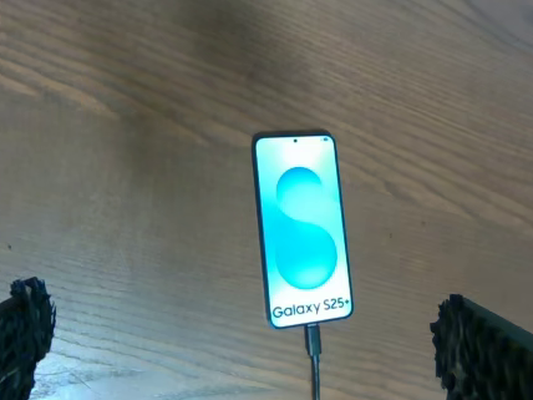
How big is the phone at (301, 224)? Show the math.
Real size ≈ 15.9 cm
Edge pixels: (293, 132), (311, 323)
Size in the image = √((311 − 293)² + (323 − 132)²) = 192 px
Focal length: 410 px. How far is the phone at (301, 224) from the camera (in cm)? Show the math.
Distance from the camera = focal length × real size ÷ size in the image = 410 × 15.9 ÷ 192 = 34.0 cm
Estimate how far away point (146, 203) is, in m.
0.316
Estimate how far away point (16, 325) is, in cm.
8.6
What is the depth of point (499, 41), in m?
0.435
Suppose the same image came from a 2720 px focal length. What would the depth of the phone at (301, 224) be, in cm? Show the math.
Distance from the camera = focal length × real size ÷ size in the image = 2720 × 15.9 ÷ 192 = 225.2 cm
